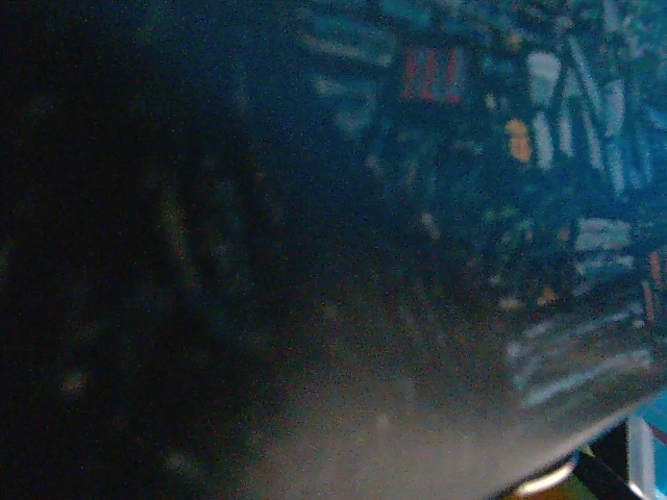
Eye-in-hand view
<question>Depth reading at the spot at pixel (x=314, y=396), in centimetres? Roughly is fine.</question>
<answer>about 5 cm</answer>
